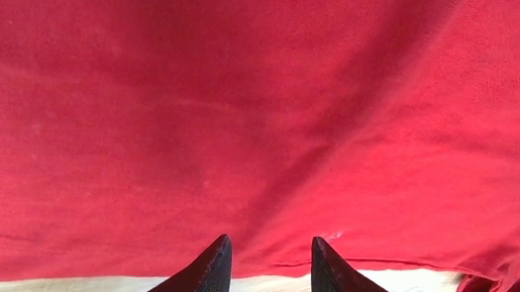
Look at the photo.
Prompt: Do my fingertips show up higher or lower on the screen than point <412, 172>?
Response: lower

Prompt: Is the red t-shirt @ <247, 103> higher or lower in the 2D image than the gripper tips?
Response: higher

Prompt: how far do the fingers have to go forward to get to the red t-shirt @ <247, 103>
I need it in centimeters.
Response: 3.1 cm

